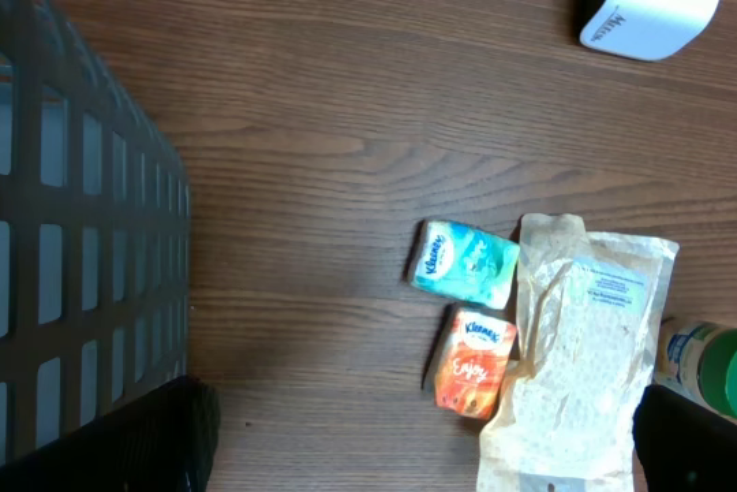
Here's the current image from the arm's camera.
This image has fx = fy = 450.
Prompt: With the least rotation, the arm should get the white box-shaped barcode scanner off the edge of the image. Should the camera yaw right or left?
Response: Left.

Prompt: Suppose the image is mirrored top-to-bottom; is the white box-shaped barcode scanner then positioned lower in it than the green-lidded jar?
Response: Yes.

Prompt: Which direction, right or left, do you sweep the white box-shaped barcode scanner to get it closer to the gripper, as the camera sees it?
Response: Left.

